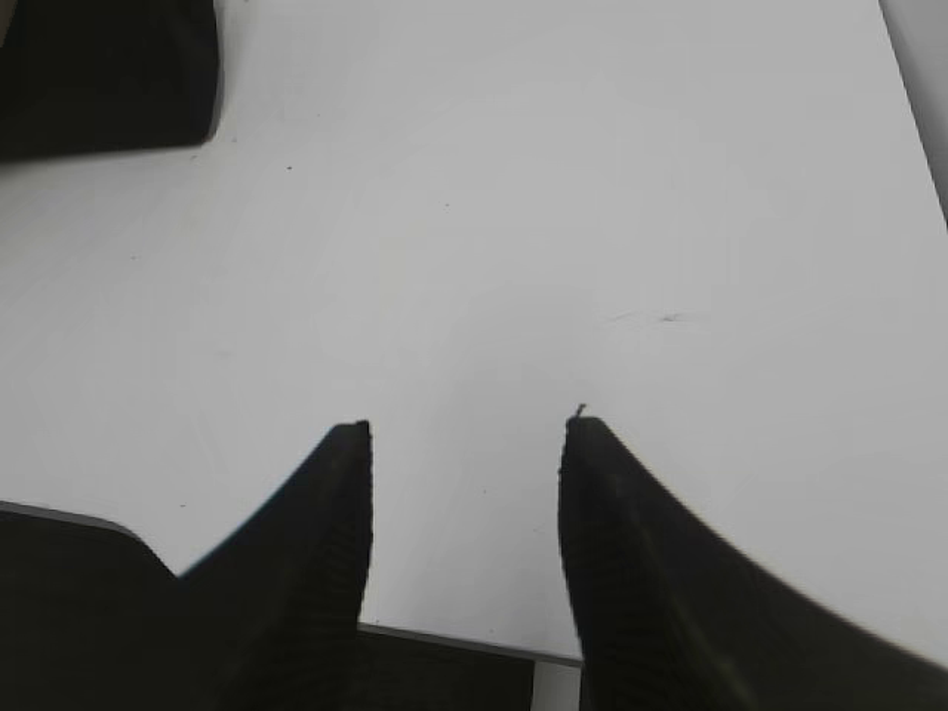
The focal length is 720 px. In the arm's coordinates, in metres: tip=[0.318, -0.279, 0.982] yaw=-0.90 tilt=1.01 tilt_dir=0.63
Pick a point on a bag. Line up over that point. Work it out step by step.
Bag: at (104, 74)
Going straight down, the gripper lands at: (427, 665)
Offset right in the picture ≈ -0.166 m
Offset up in the picture ≈ 0.262 m
Picture right, in the arm's axes = (cos(yaw), sin(yaw)) = (cos(-0.90), sin(-0.90)) = (0.622, -0.783)
Picture up, in the arm's axes = (-sin(yaw), cos(yaw)) = (0.783, 0.622)
Move = offset right × picture right + offset up × picture up = -0.166 × (0.622, -0.783) + 0.262 × (0.783, 0.622) = (0.102, 0.293) m
Target = tip + move = (0.318, -0.279) + (0.102, 0.293) = (0.420, 0.014) m
Distance to move = √(0.102² + 0.293²) = 0.310 m
Lined up before the move (within 0.02 m)? 0.310 ≥ 0.02, so no
